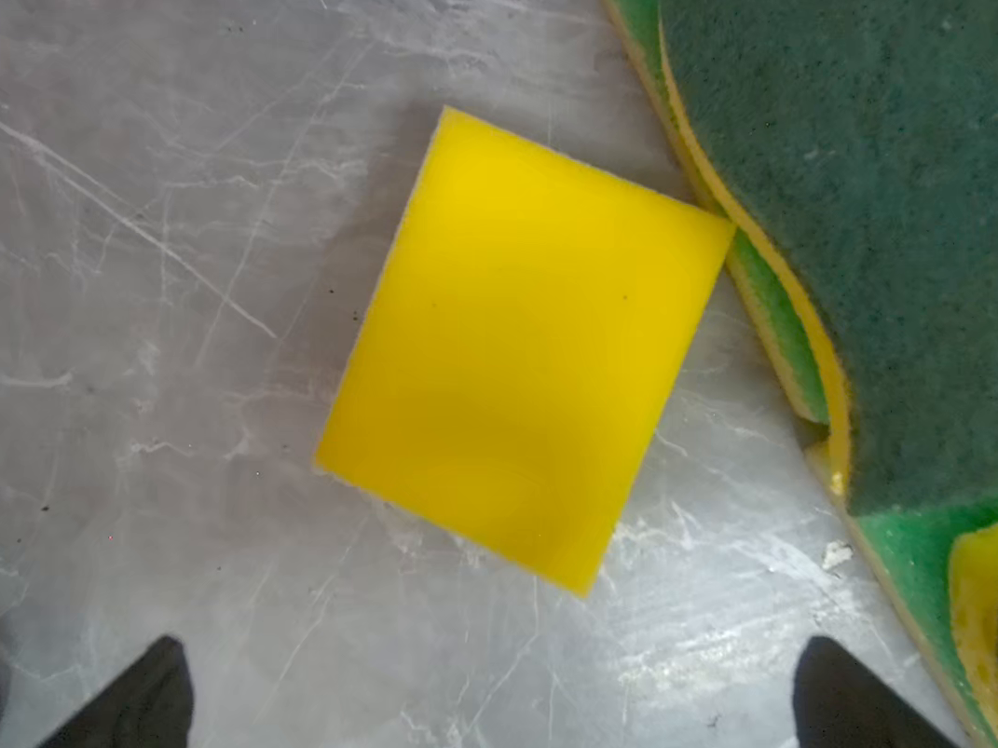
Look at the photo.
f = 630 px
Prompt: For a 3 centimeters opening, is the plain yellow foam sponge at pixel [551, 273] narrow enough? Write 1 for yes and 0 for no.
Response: 0

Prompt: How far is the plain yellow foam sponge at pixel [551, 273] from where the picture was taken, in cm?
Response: 14.5

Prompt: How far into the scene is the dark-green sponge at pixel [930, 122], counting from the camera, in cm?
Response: 11.0

